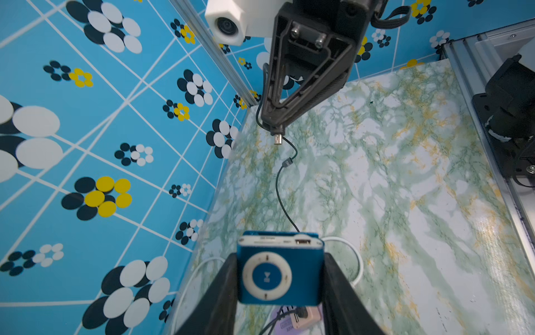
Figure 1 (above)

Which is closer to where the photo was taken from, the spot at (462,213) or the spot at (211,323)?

spot at (211,323)

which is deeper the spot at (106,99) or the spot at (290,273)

spot at (106,99)

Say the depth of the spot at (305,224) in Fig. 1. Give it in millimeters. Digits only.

464

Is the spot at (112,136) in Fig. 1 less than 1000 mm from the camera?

yes

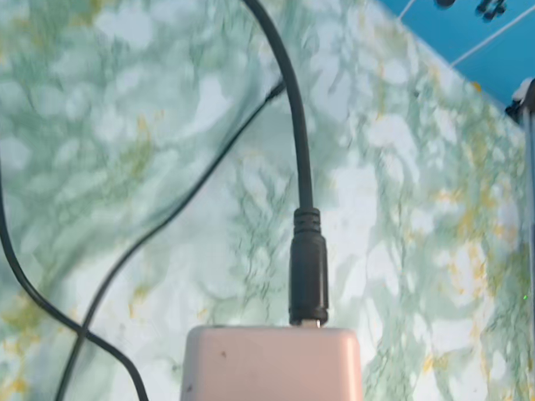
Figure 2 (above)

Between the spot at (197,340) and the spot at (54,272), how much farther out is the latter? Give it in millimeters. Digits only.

141

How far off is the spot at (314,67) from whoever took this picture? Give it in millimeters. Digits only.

437

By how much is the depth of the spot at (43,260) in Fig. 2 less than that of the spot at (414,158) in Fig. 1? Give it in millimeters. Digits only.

203

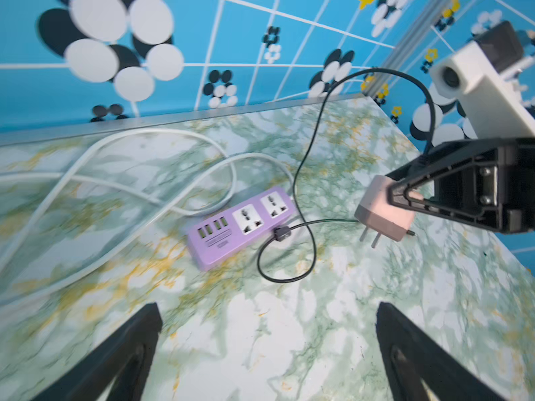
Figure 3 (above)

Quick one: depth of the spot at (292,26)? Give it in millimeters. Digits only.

417

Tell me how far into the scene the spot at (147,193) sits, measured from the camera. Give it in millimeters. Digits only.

310

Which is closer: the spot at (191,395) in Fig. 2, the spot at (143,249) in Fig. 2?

spot at (191,395) in Fig. 2

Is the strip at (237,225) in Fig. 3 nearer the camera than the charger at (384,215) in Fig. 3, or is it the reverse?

charger

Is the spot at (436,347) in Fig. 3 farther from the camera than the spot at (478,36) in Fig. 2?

no

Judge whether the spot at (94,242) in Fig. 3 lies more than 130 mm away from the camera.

yes

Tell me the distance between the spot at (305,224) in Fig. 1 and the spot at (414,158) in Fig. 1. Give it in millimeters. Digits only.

289

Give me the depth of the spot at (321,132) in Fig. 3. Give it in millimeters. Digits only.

547

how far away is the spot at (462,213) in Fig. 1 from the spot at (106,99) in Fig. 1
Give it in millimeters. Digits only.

786

